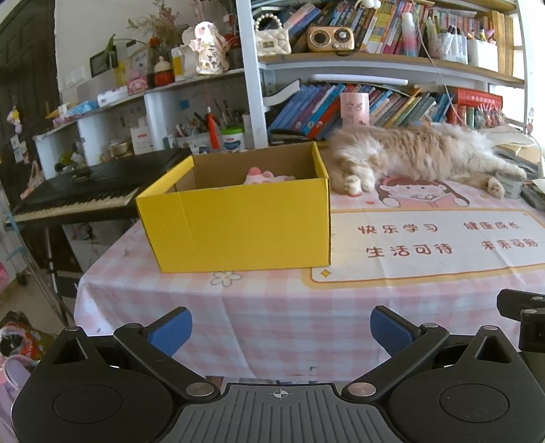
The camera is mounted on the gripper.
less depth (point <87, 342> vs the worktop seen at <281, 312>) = point <87, 342>
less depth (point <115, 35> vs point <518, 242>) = point <518, 242>
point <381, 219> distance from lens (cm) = 44
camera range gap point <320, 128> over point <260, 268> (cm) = 49
